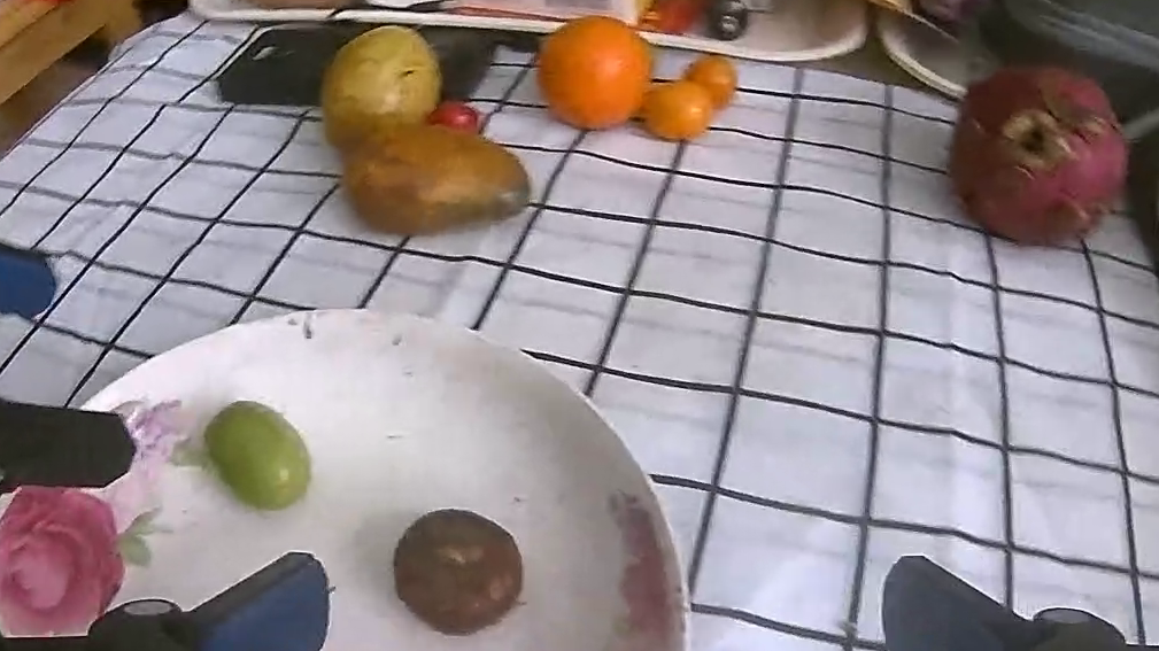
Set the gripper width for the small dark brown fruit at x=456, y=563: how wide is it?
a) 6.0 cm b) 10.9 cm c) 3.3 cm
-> c
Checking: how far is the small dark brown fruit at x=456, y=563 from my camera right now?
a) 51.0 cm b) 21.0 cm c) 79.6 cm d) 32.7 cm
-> b
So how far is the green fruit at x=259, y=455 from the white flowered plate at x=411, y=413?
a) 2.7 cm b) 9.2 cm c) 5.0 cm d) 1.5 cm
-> c
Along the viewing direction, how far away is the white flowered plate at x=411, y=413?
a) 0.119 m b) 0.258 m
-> b
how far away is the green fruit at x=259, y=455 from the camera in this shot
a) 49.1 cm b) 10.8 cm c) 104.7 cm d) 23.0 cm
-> d
